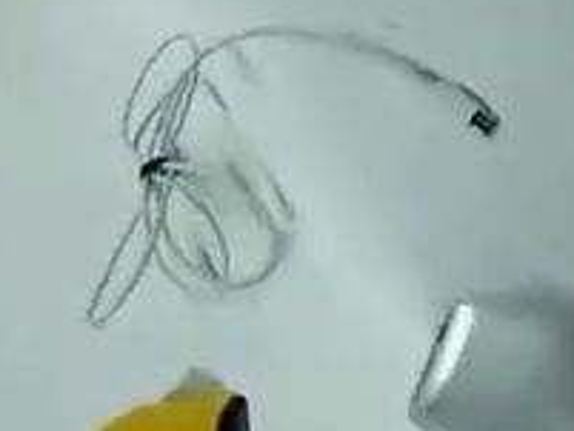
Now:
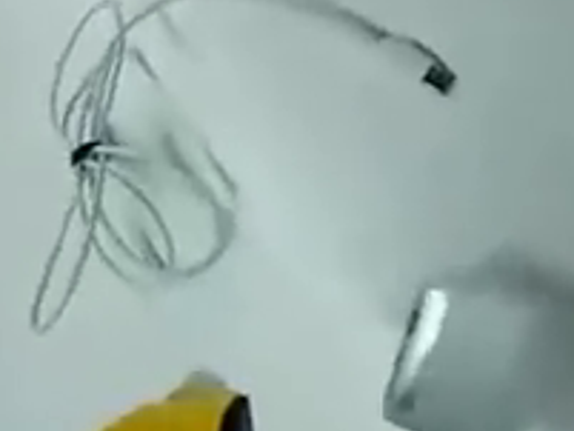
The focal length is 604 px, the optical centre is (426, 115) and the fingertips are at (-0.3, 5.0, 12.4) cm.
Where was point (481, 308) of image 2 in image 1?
[510, 327]
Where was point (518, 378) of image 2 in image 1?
[536, 388]
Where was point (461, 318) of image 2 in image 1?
[486, 332]
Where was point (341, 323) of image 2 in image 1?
[379, 337]
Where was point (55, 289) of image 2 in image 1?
[113, 289]
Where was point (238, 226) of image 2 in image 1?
[292, 245]
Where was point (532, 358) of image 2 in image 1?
[552, 370]
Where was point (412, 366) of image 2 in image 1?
[439, 375]
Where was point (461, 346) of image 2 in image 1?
[483, 357]
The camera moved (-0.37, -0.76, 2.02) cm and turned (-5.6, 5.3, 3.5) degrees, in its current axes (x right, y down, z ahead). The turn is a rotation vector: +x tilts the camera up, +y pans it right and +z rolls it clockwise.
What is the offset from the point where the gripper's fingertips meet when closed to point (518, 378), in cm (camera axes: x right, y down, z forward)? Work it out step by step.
In image 1: (536, 388)
Lens distortion: noticeable, but triangulation still works here
Without the rotation = (536, 388) rotated by (5.6, -5.3, -3.5) degrees = (490, 312)
Disparity in y = 312 - 378 = -66 px
Pixels from centre = 312 - 115 = 197 px
Depth = (focal length * move down - pixels from centre * move ahead) / disparity = (604 * (-0.76) - 197 * 2.02) / (-66) = (-459.04 - 397.94) / (-66) = -856.98 / (-66) = 13.0 cm
Right of the camera ≈ 2.1 cm
Down from the camera ≈ 6.1 cm
From the fingertips = (right, down, depth) - fingertips = (2.1, 6.1, 13.0) - (-0.3, 5.0, 12.4) = (2.4, 1.1, 0.6) cm
Between the fingers? maybe
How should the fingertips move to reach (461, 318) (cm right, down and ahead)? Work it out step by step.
In image 1: (486, 332)
Lens distortion: small
Without the rotation = (486, 332) rotated by (5.6, -5.3, -3.5) degrees = (440, 264)
Disparity in y = 264 - 318 = -54 px
Pixels from centre = 264 - 115 = 149 px
Depth = (focal length * move down - pixels from centre * move ahead) / disparity = (604 * (-0.76) - 149 * 2.02) / (-54) = (-459.04 - 300.98) / (-54) = -760.02 / (-54) = 14.1 cm
Right of the camera ≈ 0.8 cm
Down from the camera ≈ 4.9 cm
From the fingertips = (right, down, depth) - fingertips = (0.8, 4.9, 14.1) - (-0.3, 5.0, 12.4) = (1.1, -0.1, 1.7) cm
Between the fingers? no
